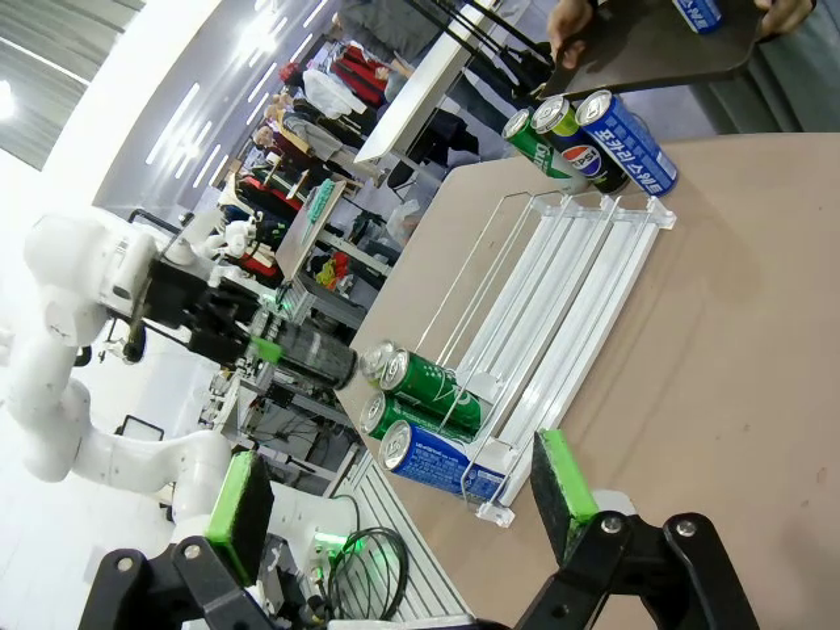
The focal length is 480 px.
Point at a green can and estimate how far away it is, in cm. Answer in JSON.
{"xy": [421, 383], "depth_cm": 50.9}
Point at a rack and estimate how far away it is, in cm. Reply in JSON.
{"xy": [541, 314], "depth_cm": 57.2}
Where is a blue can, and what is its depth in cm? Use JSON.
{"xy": [608, 121], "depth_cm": 43.0}
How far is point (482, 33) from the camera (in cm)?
141.3
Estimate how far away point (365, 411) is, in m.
0.535
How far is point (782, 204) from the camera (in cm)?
34.2
